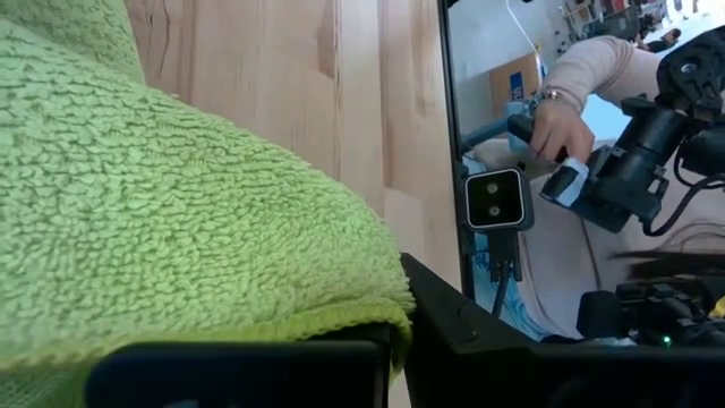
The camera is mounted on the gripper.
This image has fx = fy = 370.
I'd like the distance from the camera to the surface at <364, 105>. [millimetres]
239 mm
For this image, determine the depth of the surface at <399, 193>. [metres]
0.252 m
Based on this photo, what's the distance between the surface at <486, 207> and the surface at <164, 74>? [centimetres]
23.6 cm
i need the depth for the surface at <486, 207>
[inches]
11.5 in
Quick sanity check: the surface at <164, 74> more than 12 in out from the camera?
no
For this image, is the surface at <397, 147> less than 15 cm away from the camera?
no
